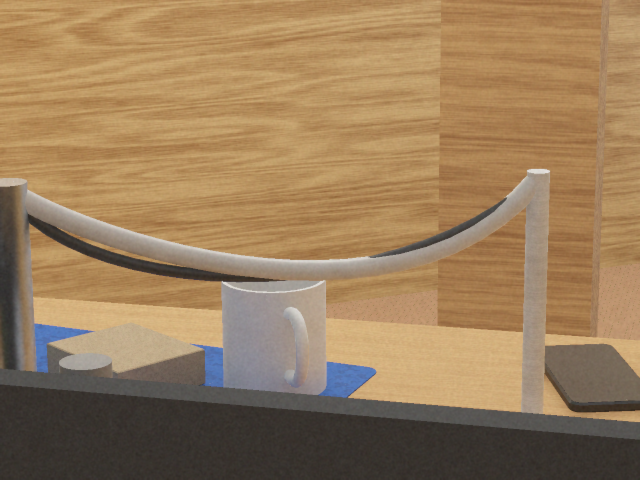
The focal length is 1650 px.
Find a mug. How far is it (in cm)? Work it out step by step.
Pixel: (274, 336)
Edge pixels: (223, 337), (325, 337)
Span in the image = 325 - 223 = 102 px
Physical span ≈ 8.0 cm
Depth = focal length × physical span / span in the image = 1650 × 8.0 / 102 = 129.4 cm
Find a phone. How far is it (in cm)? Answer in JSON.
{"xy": [592, 378], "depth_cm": 131.7}
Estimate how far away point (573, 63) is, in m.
2.788
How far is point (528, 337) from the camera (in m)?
1.081
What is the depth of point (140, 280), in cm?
396.6
